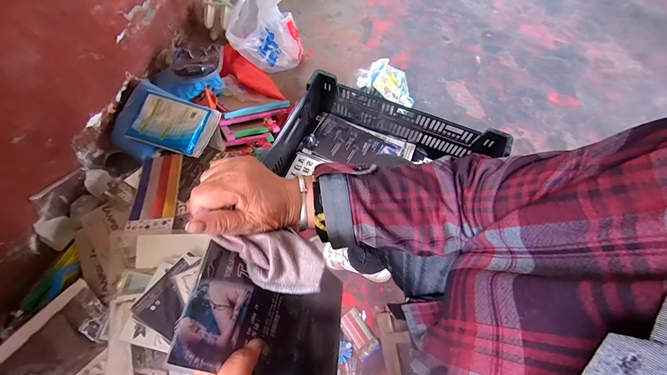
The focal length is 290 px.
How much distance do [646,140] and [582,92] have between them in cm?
130.3

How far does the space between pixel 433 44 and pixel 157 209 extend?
120.9 centimetres

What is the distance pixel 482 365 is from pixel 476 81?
1179 millimetres

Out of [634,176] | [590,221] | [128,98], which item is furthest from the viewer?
[128,98]

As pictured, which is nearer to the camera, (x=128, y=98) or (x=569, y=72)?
(x=128, y=98)

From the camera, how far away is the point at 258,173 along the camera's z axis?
0.284 metres

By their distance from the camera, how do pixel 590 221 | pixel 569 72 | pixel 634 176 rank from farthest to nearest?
pixel 569 72 > pixel 590 221 > pixel 634 176

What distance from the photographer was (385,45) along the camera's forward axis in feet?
4.079

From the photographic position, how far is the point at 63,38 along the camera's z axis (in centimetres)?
67.7

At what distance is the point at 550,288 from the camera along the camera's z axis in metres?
0.193

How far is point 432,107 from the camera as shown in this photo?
3.590 feet

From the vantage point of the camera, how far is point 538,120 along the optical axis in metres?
1.075

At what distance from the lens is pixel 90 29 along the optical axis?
2.421ft

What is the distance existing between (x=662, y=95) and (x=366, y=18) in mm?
1248

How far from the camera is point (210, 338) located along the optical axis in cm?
23.7

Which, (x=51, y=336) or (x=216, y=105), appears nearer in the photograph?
(x=51, y=336)

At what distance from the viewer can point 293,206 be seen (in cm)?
29.9

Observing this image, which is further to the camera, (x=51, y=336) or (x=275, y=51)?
(x=275, y=51)

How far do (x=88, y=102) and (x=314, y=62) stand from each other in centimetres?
78.5

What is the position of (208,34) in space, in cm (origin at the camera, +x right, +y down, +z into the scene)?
(-52.2, -63.6, 121.1)

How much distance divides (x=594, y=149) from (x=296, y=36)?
1.120m

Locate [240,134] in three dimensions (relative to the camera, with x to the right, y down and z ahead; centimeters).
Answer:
(-26.8, -15.1, 83.5)

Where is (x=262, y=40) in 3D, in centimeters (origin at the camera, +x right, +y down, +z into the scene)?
(-24.9, -51.6, 102.3)
